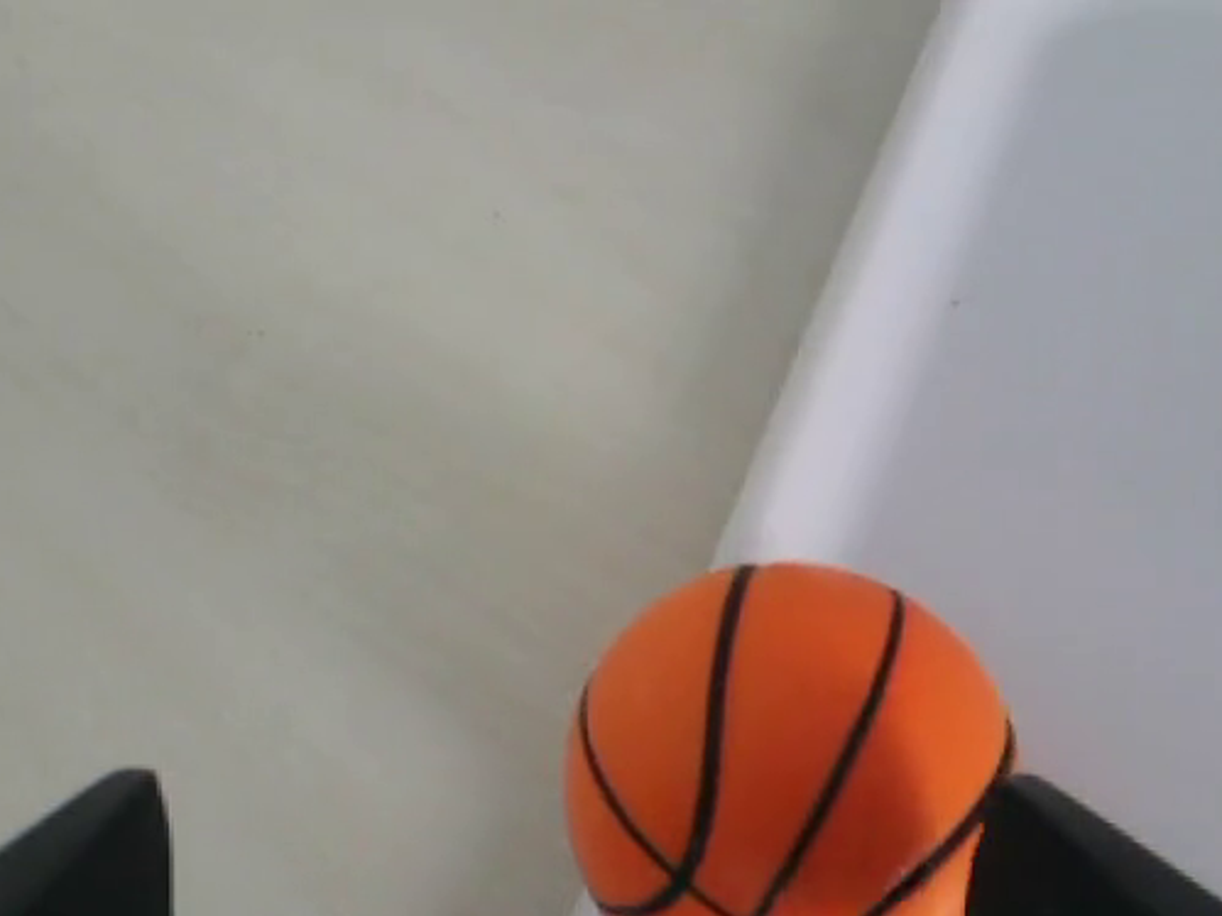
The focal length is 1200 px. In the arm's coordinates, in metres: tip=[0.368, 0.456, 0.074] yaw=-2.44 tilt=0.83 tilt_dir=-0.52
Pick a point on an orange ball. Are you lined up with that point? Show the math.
Orange ball: at (784, 784)
Where the gripper would land if lowered straight down: (636, 885)
Error right in the image ≈ 0.018 m
Error up in the image ≈ 0.009 m
Image right, in the arm's axes = (cos(yaw), sin(yaw)) = (cos(-2.44), sin(-2.44)) = (-0.764, -0.645)
Image up, in the arm's axes = (-sin(yaw), cos(yaw)) = (0.645, -0.764)
Move = error right · image right + error up · image up = 0.018 · (-0.764, -0.645) + 0.009 · (0.645, -0.764) = (-0.008, -0.018) m
Target = tip + move = (0.368, 0.456) + (-0.008, -0.018) = (0.360, 0.438) m
Length of the move = √((-0.008)² + (-0.018)²) = 0.01970 m
Lined up (within 0.02 m)? 0.01970 < 0.02, so yes
